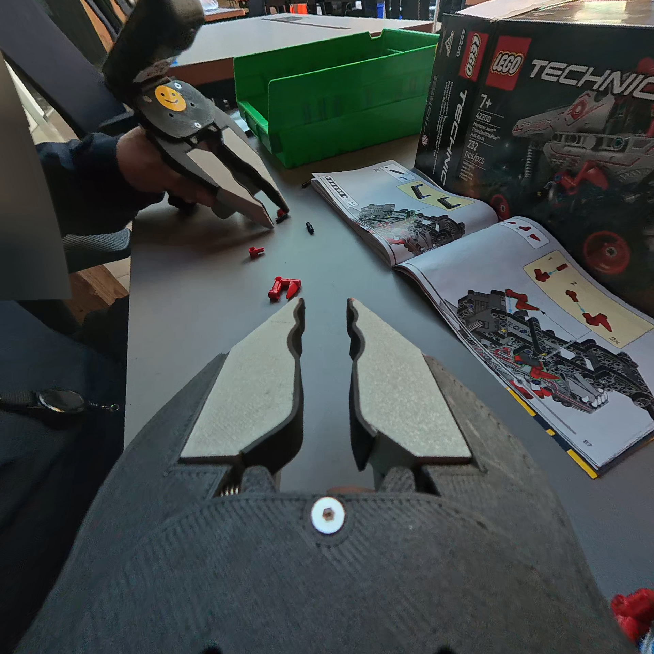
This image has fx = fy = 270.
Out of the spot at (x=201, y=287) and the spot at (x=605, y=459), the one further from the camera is the spot at (x=201, y=287).
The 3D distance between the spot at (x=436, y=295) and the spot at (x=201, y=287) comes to 213 millimeters.
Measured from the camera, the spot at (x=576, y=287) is 218 millimeters away.
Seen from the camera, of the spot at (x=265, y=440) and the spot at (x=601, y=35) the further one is the spot at (x=601, y=35).
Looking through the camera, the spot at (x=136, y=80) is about 240 millimeters away.
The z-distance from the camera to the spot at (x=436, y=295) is 217 millimeters.
